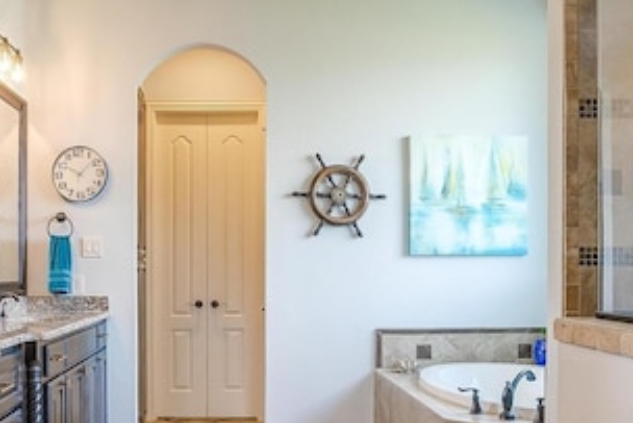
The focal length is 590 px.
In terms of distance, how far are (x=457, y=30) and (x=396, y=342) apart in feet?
6.56

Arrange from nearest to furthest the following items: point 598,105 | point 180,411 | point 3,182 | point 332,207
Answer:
point 598,105 → point 3,182 → point 332,207 → point 180,411

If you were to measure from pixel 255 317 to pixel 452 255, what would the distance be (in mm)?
1661

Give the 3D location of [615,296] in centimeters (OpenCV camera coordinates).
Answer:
(81, 24, 169)

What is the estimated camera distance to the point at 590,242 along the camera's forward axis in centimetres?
184

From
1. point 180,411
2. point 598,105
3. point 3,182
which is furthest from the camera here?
point 180,411

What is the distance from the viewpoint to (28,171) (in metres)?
3.48

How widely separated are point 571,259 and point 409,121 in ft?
6.91

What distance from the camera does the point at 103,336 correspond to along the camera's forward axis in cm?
335

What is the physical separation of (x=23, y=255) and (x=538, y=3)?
3.56 meters

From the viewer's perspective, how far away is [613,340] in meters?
1.35

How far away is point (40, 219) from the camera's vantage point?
11.4 feet

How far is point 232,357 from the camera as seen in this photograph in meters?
4.55

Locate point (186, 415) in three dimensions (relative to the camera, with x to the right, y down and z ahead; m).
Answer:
(-1.04, 1.63, 4.44)

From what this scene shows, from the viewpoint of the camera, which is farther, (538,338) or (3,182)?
(538,338)

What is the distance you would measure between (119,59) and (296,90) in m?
1.12

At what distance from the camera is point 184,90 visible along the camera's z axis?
4.59 metres

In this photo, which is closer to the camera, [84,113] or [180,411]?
[84,113]

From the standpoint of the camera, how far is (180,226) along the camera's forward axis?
15.1 feet

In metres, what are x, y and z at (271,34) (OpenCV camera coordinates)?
(-0.30, -1.09, 3.80)

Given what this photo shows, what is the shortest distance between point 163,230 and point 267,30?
1734 millimetres

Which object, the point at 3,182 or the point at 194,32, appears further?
the point at 194,32

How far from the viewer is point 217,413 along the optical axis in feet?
14.7
